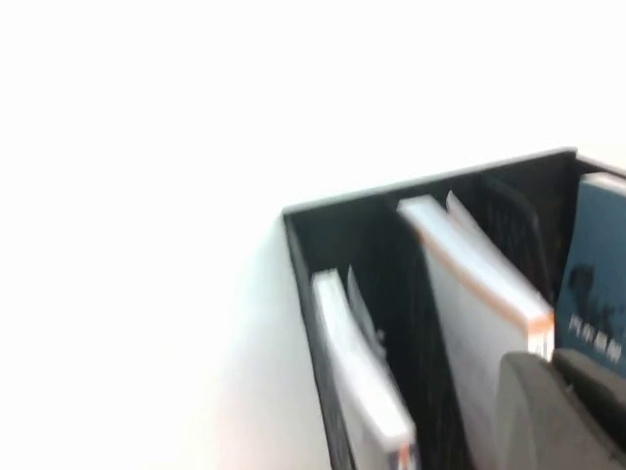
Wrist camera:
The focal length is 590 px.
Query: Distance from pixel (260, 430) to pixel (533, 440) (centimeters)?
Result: Around 55.0 centimeters
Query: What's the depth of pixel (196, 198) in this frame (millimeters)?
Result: Around 516 millimeters
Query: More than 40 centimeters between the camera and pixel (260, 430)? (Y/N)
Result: Y
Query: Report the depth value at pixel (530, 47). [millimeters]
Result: Around 510 millimeters
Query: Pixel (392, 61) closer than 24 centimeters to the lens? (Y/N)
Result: N
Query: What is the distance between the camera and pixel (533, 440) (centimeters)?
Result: Around 8.4 centimeters
